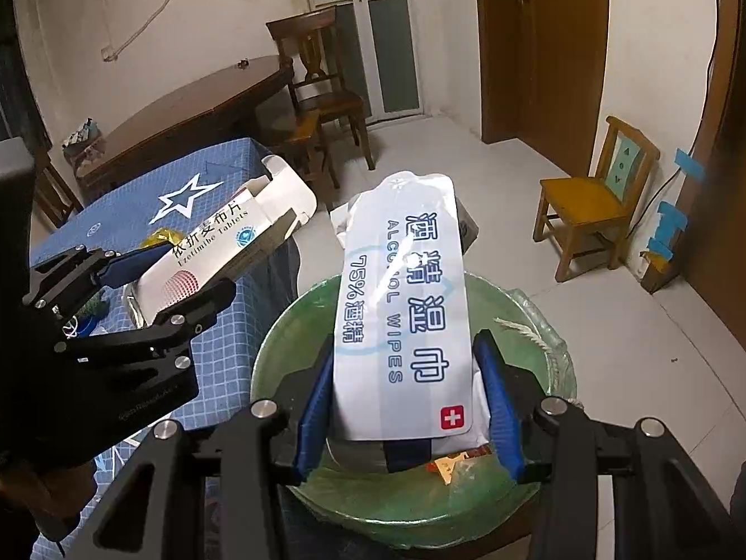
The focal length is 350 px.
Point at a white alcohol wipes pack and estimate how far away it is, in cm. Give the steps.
Position in the image: (402, 304)
Edges: (337, 308), (467, 303)
Size in the image = √((467 − 337)² + (308 − 303)²) = 130 px
True size ≈ 4.0 cm
Depth = focal length × true size / size in the image = 350 × 4.0 / 130 = 10.8 cm
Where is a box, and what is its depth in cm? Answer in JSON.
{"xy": [223, 248], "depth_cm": 17.0}
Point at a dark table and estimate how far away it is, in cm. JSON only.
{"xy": [195, 114], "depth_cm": 88.8}
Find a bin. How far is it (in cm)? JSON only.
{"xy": [483, 505], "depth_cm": 17.0}
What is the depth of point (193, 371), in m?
0.110
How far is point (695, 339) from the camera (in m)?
0.874
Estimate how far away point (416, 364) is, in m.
0.095
